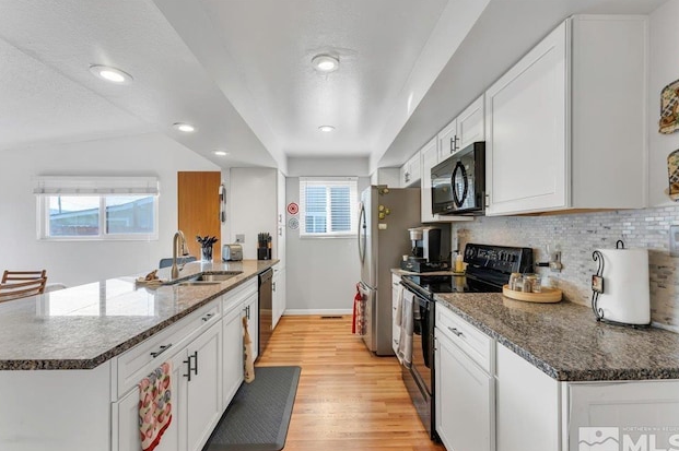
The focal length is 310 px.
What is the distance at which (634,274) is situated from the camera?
1155mm

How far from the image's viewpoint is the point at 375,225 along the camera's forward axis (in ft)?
10.5

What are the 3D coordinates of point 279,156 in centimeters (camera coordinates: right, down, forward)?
(-78, -89, 404)

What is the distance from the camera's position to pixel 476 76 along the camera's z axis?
1.67 m

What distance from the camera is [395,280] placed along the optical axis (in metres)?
3.04

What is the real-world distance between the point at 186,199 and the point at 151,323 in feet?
13.2

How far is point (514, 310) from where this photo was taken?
1.45 meters

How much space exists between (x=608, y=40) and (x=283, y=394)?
281 cm

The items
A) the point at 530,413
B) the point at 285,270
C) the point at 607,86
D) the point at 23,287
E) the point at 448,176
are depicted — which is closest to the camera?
the point at 530,413

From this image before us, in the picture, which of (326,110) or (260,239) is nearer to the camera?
(326,110)

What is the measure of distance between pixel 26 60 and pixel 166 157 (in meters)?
2.30

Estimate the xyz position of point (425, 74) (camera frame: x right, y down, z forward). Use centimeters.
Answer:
(52, -91, 188)

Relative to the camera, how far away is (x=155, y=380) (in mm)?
1198

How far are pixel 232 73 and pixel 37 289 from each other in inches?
123

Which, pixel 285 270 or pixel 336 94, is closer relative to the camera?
pixel 336 94

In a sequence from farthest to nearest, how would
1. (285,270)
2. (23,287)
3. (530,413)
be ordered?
(285,270)
(23,287)
(530,413)

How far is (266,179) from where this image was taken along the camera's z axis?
417 cm

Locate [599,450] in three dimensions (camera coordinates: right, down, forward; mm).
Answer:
(722, 625, 855)

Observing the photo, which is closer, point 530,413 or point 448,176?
point 530,413

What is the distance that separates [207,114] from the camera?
2225mm

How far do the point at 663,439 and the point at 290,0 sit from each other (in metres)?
2.14

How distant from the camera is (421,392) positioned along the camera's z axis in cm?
206

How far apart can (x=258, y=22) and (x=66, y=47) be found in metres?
0.89
